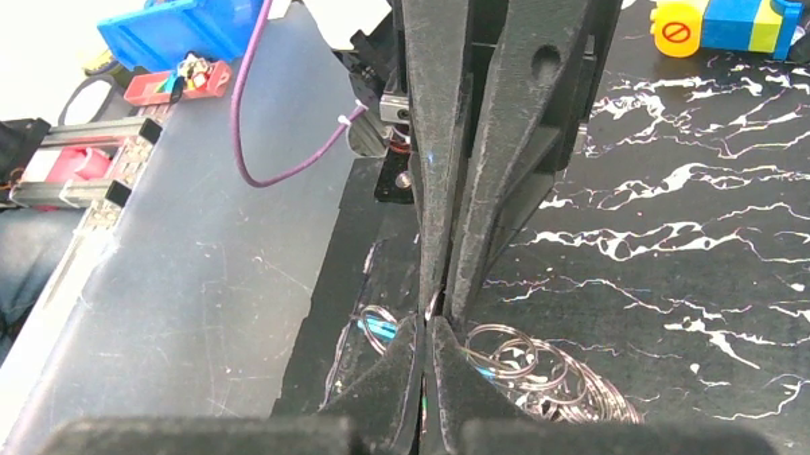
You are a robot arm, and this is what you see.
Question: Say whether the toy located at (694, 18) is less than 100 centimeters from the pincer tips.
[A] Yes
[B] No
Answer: [A]

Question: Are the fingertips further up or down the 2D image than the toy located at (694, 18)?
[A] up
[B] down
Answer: [B]

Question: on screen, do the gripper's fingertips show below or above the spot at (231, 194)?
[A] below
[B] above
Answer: [A]

